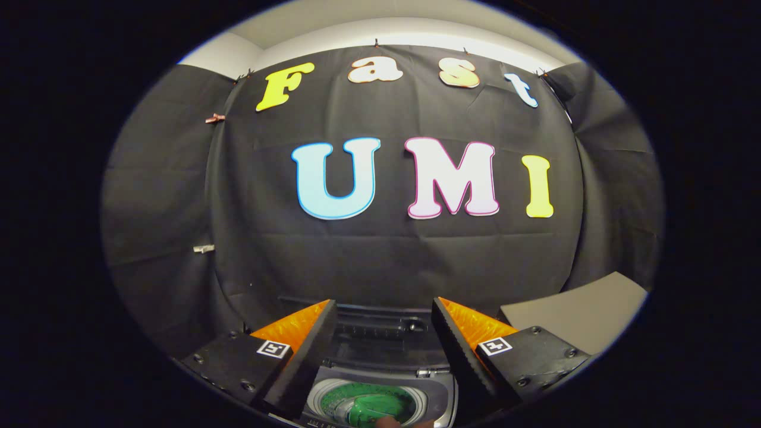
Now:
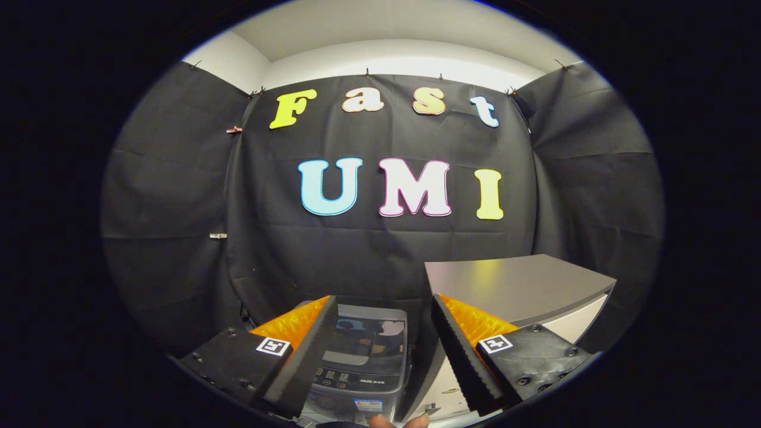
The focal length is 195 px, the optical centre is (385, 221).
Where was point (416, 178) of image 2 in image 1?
[456, 165]
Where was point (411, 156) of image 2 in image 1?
[446, 135]
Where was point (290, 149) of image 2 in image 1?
[281, 133]
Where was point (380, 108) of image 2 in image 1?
[398, 77]
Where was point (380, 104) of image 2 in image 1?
[398, 73]
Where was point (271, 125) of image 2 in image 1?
[258, 106]
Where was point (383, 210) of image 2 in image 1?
[413, 210]
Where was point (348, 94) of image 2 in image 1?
[355, 64]
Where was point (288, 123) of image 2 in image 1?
[279, 102]
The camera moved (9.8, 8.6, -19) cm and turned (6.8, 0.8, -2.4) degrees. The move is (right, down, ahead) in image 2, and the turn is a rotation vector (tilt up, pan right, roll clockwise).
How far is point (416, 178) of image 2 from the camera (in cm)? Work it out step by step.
In image 1: (456, 165)
Lens distortion: too large to triangulate
Depth ≈ 87.2 cm
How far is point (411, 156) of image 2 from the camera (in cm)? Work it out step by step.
In image 1: (446, 135)
Lens distortion: too large to triangulate
Depth ≈ 88.2 cm
